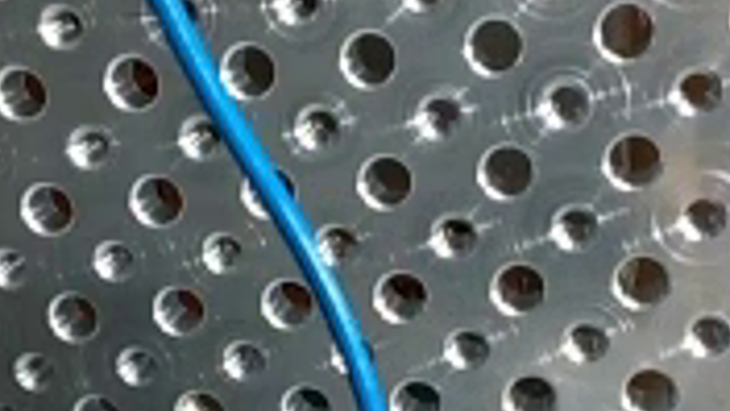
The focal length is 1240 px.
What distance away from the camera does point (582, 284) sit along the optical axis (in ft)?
0.67

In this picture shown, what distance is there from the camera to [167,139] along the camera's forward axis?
211mm

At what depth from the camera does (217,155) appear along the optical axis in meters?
0.21

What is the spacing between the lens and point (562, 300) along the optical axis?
205 mm

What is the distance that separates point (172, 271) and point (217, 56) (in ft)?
0.13

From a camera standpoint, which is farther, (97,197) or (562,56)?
(97,197)

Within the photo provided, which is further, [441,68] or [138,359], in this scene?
[138,359]

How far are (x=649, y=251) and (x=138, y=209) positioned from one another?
0.283 ft

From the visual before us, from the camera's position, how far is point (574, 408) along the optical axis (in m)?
0.21

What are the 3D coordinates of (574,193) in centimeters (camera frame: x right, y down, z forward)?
(3.4, -0.2, 20.0)

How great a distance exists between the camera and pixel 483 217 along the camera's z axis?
204 mm

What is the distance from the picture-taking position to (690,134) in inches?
7.63

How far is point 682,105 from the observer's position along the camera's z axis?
19.3 centimetres

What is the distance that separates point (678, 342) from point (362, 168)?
5.9cm

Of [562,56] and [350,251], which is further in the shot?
[350,251]

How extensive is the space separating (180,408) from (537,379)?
6.5 centimetres

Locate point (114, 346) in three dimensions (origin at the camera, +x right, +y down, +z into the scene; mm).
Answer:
(-45, 25, 224)

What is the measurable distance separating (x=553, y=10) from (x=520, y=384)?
0.07m

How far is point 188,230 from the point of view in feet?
0.70

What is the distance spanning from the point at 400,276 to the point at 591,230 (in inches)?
1.33

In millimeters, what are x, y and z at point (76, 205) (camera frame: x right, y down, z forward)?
(-50, 0, 218)
